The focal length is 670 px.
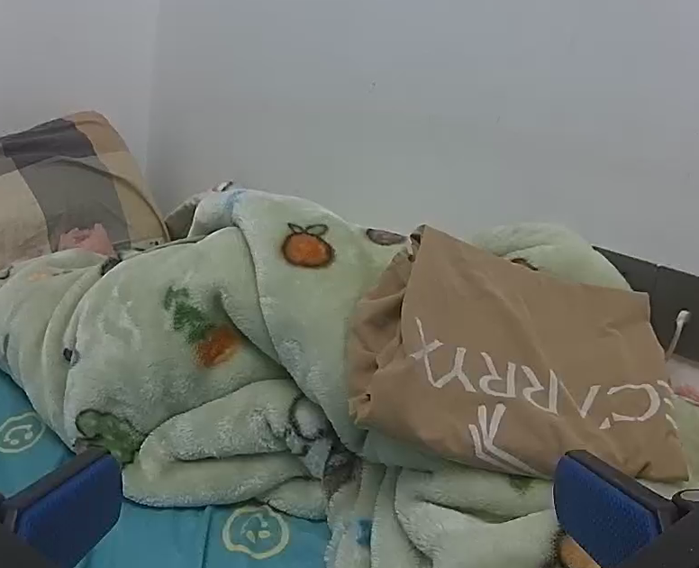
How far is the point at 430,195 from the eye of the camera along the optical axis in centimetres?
90.0

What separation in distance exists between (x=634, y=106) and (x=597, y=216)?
0.435 ft

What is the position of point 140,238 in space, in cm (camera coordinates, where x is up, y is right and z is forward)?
(8.6, -39.2, 122.3)

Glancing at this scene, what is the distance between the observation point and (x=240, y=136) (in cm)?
120.3

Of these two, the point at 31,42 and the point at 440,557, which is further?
the point at 31,42

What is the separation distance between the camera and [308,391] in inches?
22.80

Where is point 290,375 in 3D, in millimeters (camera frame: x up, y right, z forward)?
(-87, -56, 633)

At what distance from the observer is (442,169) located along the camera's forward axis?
0.879 metres

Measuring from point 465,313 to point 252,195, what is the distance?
0.272 metres

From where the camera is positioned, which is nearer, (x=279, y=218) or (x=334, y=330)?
(x=334, y=330)

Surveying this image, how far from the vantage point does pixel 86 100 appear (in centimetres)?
132.5

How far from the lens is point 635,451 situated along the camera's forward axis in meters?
0.443

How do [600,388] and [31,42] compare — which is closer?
[600,388]

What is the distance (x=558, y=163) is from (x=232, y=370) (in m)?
0.438

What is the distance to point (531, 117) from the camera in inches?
30.38

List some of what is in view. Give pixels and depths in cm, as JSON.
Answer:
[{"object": "blanket", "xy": [173, 350], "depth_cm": 60.9}]

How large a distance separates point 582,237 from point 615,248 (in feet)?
0.143

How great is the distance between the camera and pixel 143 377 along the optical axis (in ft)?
1.997
